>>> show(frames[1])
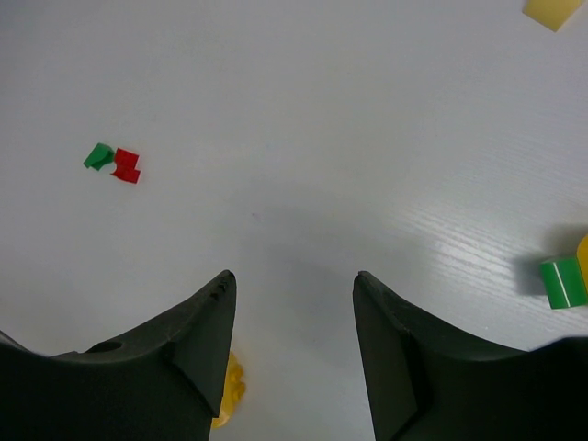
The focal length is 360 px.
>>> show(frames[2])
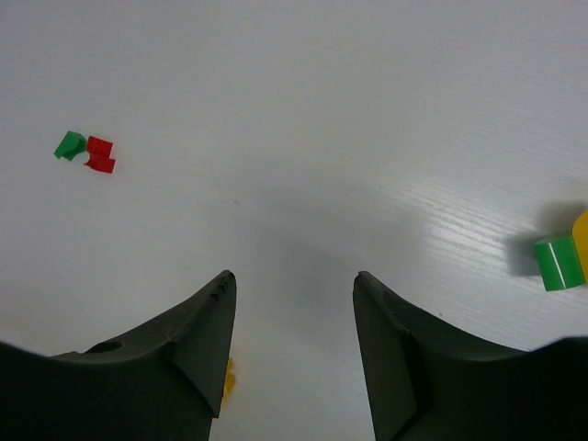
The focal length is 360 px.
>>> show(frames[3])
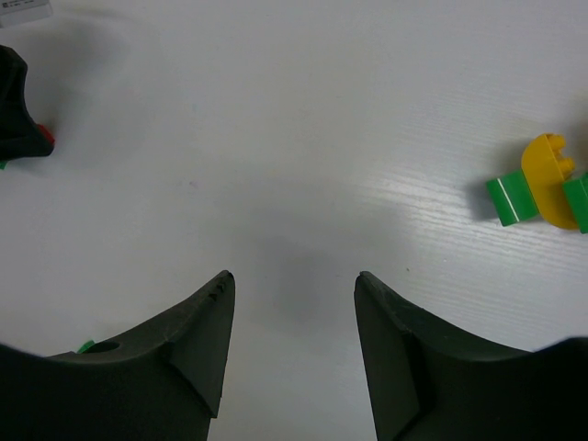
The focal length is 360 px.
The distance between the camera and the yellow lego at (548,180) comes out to 22.2 cm.
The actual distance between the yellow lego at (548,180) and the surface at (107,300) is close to 37.8 cm.
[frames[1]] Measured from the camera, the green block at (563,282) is 24.0 cm away.
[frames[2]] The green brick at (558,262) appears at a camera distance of 23.0 cm.
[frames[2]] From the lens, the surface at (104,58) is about 37.9 cm away.
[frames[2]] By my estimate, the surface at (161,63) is 35.9 cm from the camera.
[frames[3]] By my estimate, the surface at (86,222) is 35.2 cm from the camera.
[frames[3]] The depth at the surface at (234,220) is 31.6 cm.
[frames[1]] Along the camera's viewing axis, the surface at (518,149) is 28.8 cm out.
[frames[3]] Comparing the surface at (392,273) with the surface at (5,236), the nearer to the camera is the surface at (392,273).
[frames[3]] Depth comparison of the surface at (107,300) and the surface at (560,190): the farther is the surface at (107,300).
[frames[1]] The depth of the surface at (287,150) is 34.7 cm.
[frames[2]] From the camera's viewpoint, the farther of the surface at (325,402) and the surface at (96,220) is the surface at (96,220).
